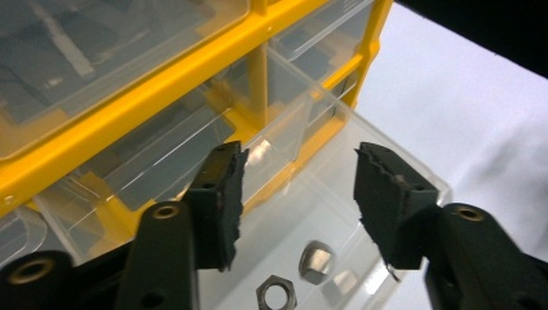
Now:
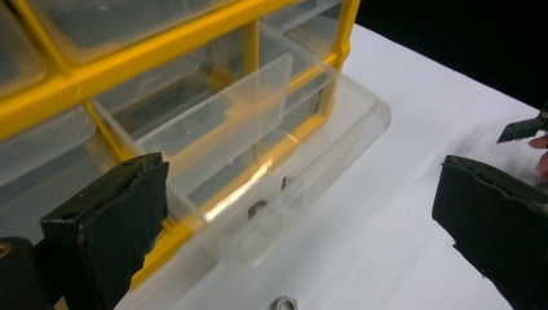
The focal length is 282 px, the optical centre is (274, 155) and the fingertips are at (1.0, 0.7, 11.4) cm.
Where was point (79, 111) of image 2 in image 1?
[16, 221]
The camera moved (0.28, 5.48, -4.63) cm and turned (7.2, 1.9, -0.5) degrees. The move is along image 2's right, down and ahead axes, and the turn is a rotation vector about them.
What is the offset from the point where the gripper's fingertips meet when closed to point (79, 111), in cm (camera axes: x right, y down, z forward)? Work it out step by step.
Match in image 1: (16, 221)
Lens distortion: small
With the camera's turn undone = (16, 221) rotated by (-7.2, -1.9, 0.5) degrees = (-13, 260)
Parallax in y = 260 - 111 = 149 px
Pixels from centre = 260 - 155 = 105 px
Depth = (focal length * move down - pixels from centre * move ahead) / parallax = (282 * 5.48 - 105 * (-4.63)) / 149 = (1545.36 - (-486.15)) / 149 = 2031.51 / 149 = 13.6 cm
Right of the camera = (x - centre x) * depth / focal length = (79 - 274) * 13.6 / 282 = -9.4 cm
Down from the camera = (y - centre y) * depth / focal length = (111 - 155) * 13.6 / 282 = -2.1 cm
Offset = (right, down, depth) - fingertips = (-9.4, -2.1, 13.6) - (1.0, 0.7, 11.4) = (-10.4, -2.8, 2.2) cm
Would the fingertips close on that exact spot? no
